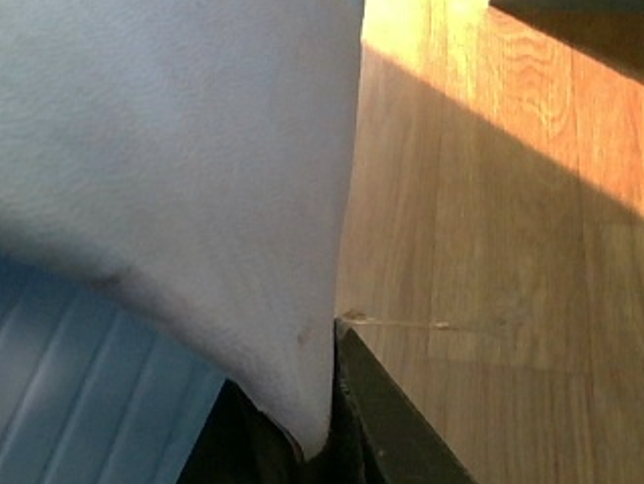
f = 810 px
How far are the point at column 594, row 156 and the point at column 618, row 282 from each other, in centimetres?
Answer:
11.7
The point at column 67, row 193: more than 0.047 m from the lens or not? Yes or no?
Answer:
yes
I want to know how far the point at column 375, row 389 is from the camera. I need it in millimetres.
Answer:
85
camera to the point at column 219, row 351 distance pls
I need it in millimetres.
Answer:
71
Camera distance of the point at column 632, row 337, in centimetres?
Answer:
59.6
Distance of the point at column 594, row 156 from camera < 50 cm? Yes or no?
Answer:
no
